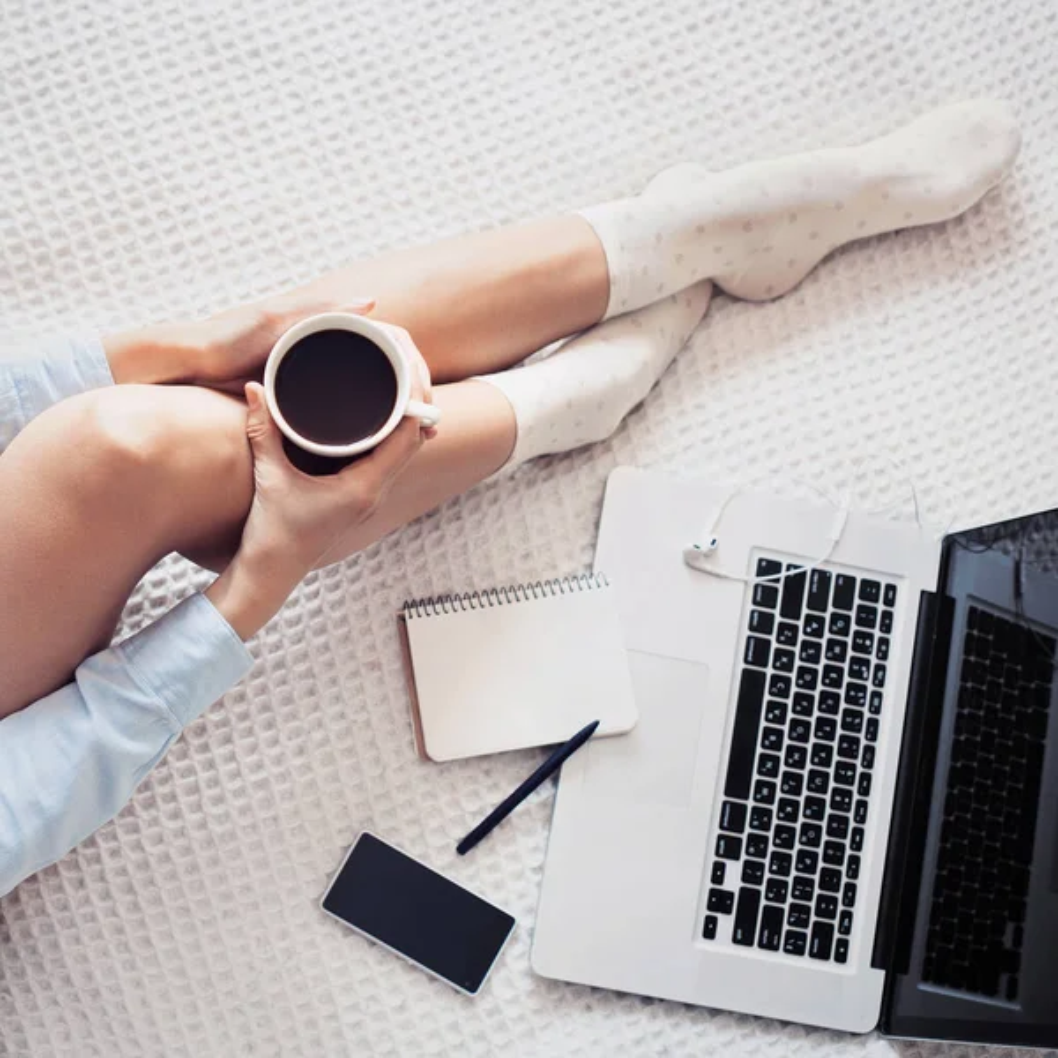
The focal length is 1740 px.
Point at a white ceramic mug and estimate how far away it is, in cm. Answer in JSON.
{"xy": [385, 346], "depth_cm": 104.0}
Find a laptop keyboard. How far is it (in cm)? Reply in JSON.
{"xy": [801, 762], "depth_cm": 125.1}
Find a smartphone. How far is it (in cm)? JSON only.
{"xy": [417, 914], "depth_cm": 123.1}
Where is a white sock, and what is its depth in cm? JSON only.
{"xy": [797, 207], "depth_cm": 129.9}
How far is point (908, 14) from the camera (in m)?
1.37
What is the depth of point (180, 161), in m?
1.32
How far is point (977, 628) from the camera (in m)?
1.23
